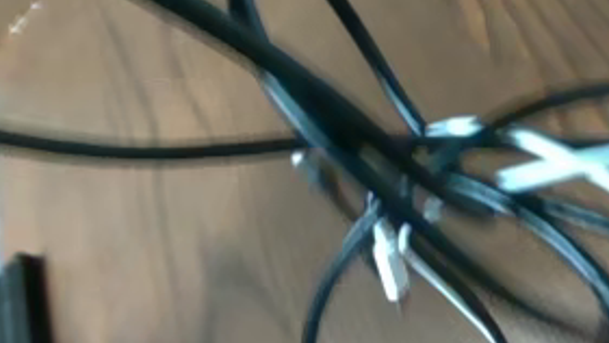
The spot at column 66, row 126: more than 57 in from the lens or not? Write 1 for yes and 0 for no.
0
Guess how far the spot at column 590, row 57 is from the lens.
33.7 cm
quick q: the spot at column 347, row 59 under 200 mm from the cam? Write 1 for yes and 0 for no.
0
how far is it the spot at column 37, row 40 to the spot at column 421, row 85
53.5 cm
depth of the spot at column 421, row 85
40.3 cm
